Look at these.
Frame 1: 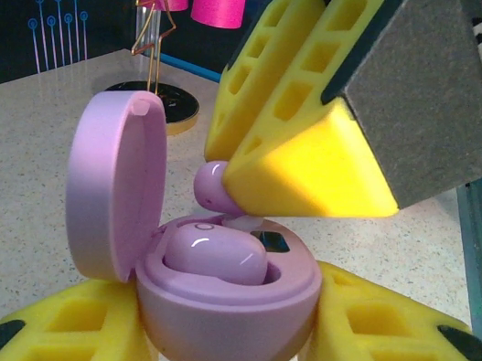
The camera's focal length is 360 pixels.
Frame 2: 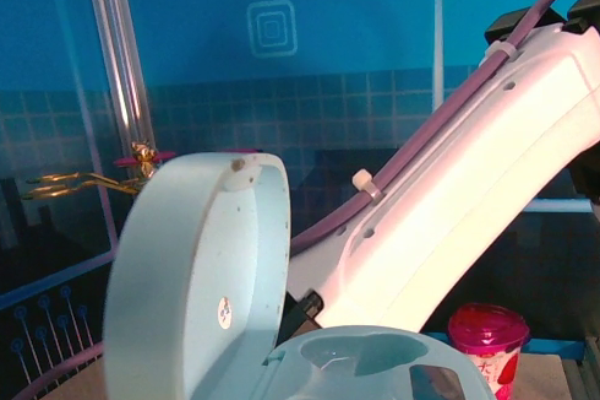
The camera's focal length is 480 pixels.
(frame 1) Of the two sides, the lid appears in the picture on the left.
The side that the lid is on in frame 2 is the right.
